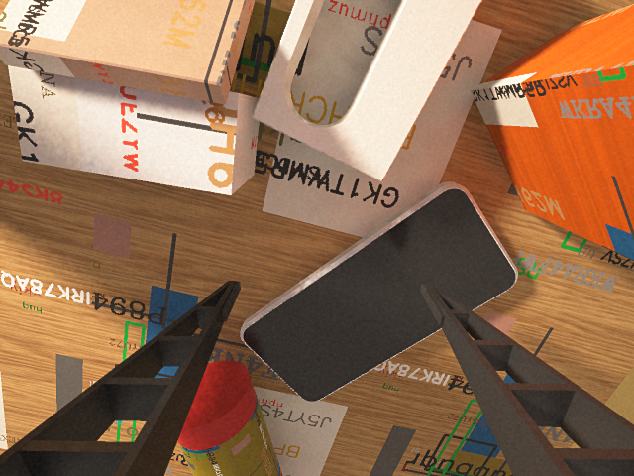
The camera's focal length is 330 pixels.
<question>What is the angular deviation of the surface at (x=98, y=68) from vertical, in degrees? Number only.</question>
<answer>40</answer>
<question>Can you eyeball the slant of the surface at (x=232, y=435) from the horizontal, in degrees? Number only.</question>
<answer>39</answer>
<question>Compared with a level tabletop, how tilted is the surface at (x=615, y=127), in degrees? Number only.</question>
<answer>90</answer>
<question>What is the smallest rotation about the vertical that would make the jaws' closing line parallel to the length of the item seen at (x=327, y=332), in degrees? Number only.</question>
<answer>39</answer>
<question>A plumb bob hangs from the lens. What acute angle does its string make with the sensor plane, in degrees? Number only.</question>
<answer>69</answer>
